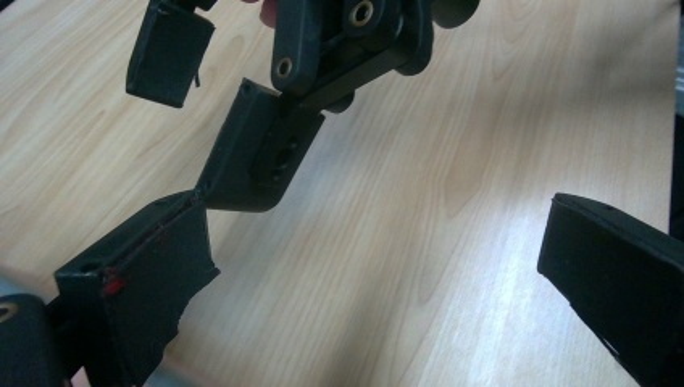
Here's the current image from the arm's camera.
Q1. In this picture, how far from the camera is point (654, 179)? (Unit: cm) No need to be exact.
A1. 23

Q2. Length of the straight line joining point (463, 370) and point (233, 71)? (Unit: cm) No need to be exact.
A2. 28

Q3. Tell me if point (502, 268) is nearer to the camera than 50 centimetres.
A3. yes

